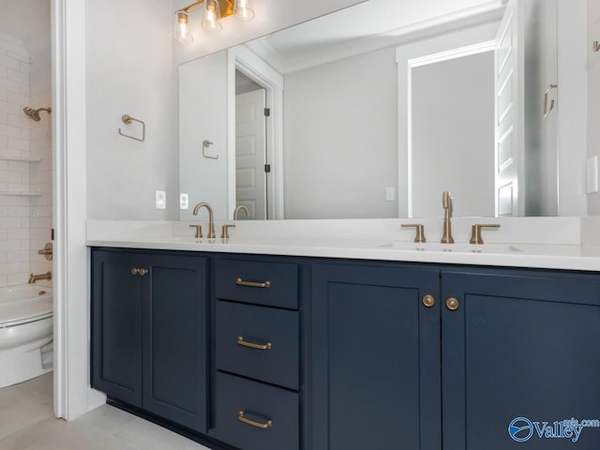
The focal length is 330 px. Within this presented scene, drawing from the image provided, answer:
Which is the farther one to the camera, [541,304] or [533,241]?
[533,241]

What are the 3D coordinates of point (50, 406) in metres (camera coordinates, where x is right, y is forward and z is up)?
(-1.31, 1.72, -0.95)

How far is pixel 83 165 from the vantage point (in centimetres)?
167

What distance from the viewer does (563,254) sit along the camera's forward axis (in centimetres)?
82

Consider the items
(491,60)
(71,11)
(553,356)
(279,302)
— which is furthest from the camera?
(71,11)

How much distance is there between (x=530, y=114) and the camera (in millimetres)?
1296

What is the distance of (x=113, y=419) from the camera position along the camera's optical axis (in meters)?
1.61

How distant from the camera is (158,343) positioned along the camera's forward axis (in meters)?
1.45

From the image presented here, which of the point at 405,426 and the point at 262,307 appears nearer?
the point at 405,426

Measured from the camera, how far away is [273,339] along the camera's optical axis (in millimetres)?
1150

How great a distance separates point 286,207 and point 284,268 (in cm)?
67

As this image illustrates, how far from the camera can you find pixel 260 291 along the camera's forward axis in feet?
3.89

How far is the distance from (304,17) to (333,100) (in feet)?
1.62

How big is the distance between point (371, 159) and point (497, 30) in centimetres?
71

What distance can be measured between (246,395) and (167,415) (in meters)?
0.48

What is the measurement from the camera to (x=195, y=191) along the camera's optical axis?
2.13 metres

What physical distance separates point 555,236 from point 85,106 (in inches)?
86.5

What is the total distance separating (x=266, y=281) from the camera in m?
1.17

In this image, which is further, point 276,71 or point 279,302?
point 276,71

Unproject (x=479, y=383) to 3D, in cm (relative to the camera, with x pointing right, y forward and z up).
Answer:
(47, 86, -41)

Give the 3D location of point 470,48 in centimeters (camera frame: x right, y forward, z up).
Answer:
(72, 139, 75)

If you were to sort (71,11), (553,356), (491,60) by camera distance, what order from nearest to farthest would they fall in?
(553,356)
(491,60)
(71,11)

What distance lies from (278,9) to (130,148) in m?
1.15
